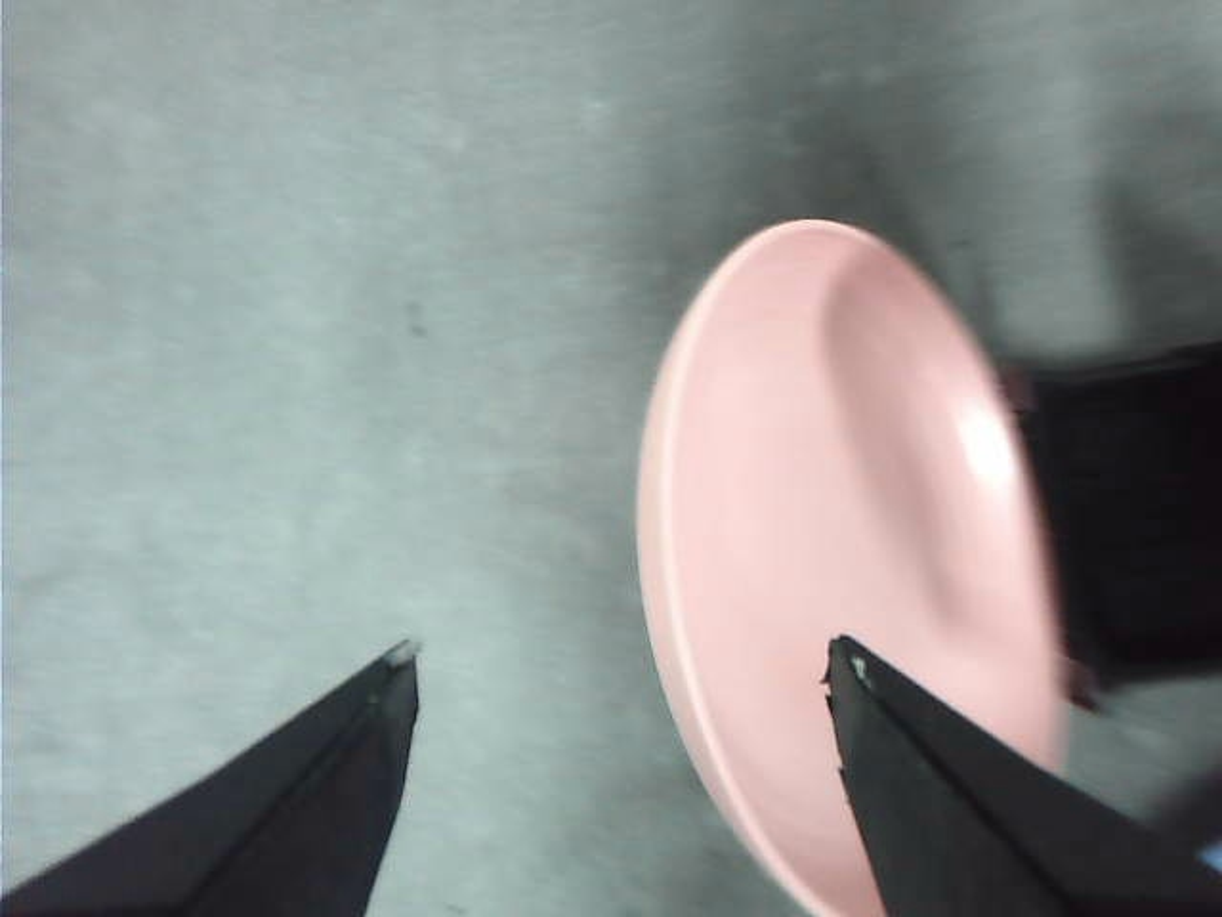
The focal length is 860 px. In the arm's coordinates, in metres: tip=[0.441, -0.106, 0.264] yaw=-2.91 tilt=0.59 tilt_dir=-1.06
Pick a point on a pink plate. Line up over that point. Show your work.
Pink plate: pixel (837, 488)
Where the gripper would land: (697, 657)
Error right in the picture ≈ 0.039 m
Error up in the picture ≈ 0.052 m
Picture right, in the arm's axes = (cos(yaw), sin(yaw)) = (cos(-2.91), sin(-2.91)) = (-0.973, -0.230)
Picture up, in the arm's axes = (-sin(yaw), cos(yaw)) = (0.230, -0.973)
Move = error right × picture right + error up × picture up = 0.039 × (-0.973, -0.230) + 0.052 × (0.230, -0.973) = (-0.026, -0.060) m
Target = tip + move = (0.441, -0.106) + (-0.026, -0.060) = (0.415, -0.166) m
Length of the move = √((-0.026)² + (-0.060)²) = 0.065 m
Lined up before the move (within 0.02 m)? 0.065 ≥ 0.02, so no
